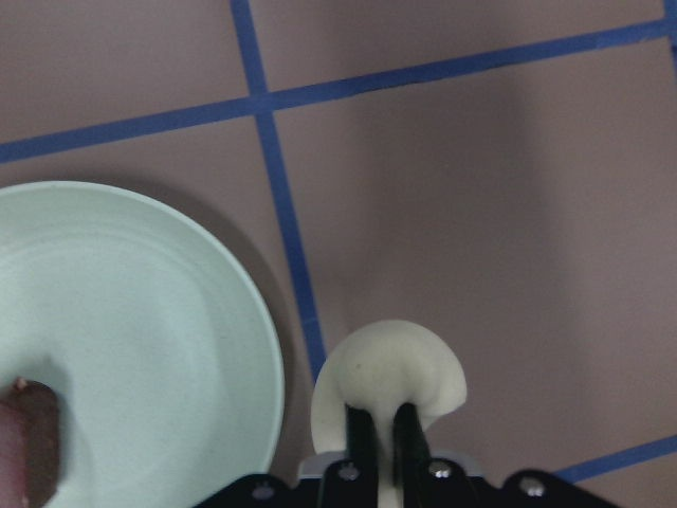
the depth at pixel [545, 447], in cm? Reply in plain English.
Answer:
Looks like 27.8 cm.
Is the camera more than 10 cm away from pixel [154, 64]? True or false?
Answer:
true
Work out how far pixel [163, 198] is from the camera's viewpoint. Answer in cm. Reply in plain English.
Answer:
Pixel [163, 198] sits about 25.2 cm away.
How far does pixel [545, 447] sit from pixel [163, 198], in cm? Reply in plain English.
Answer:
That's roughly 25.1 cm.
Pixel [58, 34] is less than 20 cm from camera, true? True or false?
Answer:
false
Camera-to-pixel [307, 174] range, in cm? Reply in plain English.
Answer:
About 26.1 cm.
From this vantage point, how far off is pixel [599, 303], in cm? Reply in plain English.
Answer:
Roughly 28.1 cm from the viewpoint.
